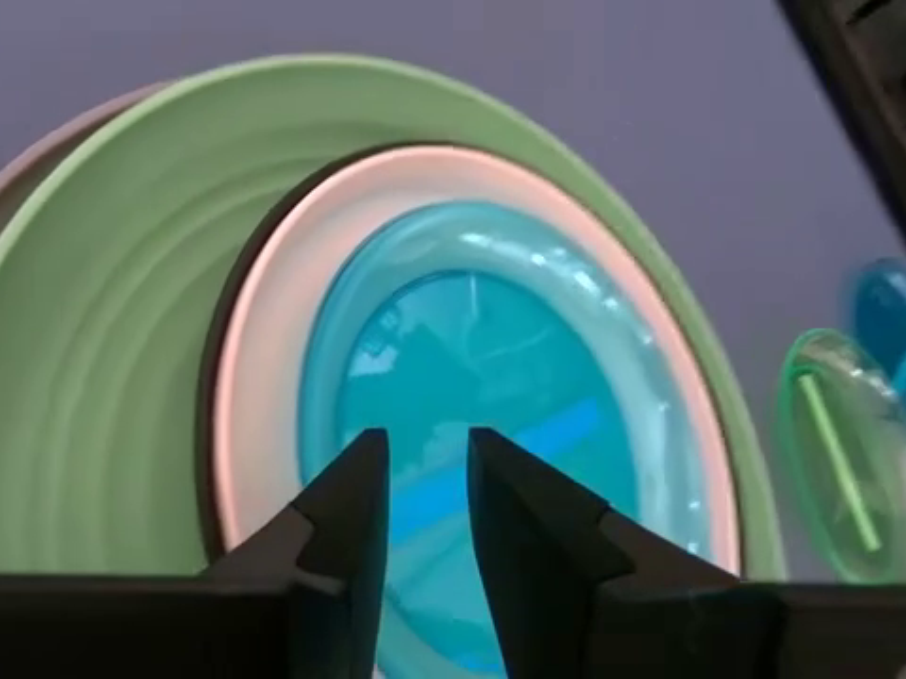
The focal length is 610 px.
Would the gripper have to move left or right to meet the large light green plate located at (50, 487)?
Left
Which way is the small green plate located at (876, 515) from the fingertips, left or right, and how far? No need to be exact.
Right by 27 centimetres
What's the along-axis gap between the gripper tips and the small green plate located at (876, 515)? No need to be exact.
19 centimetres
